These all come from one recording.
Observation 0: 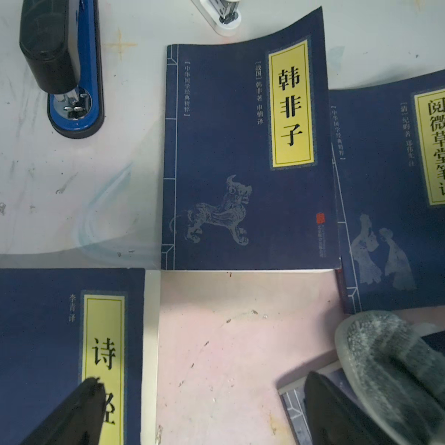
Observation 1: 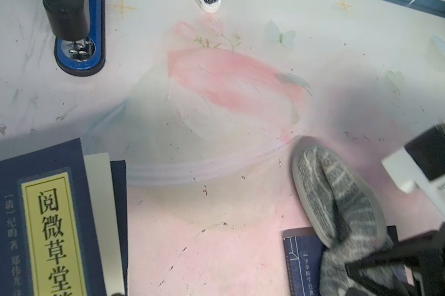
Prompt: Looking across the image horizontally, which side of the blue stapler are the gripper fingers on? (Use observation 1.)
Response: Right.

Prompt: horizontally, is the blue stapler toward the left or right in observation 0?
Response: Left.

